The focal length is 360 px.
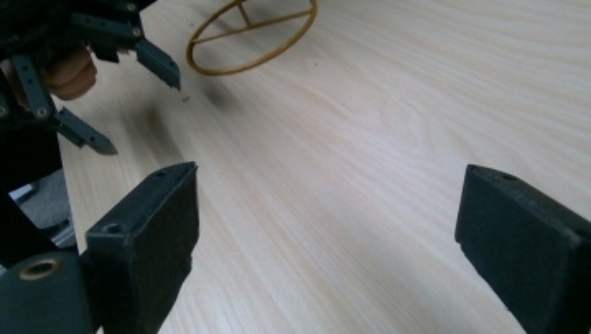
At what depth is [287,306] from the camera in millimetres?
198

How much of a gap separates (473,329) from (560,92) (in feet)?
0.508

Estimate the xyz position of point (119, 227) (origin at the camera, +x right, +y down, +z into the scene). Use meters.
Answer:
(-0.032, 0.011, 0.066)

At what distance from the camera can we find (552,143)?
0.201 m

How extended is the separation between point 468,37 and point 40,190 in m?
1.730

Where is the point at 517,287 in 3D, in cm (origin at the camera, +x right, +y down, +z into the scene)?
(4.7, 2.5, 7.6)

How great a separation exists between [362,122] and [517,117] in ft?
0.316

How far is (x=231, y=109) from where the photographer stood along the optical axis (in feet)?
1.062

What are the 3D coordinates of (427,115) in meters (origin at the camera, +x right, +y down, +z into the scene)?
(0.089, -0.035, 0.243)

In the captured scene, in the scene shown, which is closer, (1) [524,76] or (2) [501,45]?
(1) [524,76]

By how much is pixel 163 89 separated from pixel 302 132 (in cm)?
19.6

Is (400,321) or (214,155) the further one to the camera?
(214,155)

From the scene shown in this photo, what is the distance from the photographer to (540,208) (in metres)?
0.072

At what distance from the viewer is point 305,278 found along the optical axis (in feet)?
0.668

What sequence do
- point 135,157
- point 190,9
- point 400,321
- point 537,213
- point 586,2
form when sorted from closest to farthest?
point 537,213 → point 400,321 → point 586,2 → point 135,157 → point 190,9

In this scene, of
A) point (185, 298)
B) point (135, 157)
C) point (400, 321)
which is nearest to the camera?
point (400, 321)

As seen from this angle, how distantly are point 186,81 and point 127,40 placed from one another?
0.393 ft

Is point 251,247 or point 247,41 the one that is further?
point 247,41

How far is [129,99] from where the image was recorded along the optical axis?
1.311ft

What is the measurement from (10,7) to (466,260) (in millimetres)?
313

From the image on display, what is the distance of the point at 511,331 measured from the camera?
15.8 cm

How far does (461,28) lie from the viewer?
0.283 meters

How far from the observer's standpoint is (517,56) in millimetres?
246
